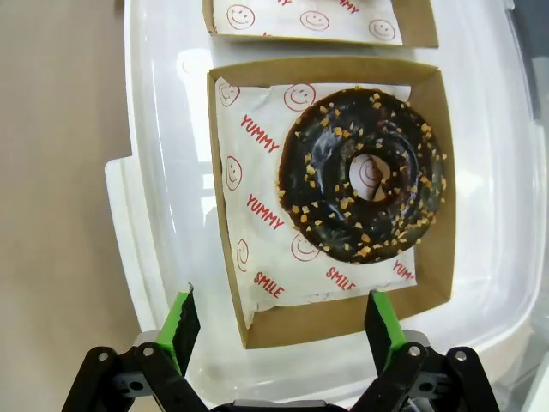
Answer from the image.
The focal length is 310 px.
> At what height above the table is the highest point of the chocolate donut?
1.7 inches
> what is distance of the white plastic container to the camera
6.3 inches
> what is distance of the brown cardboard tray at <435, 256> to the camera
6.9 inches
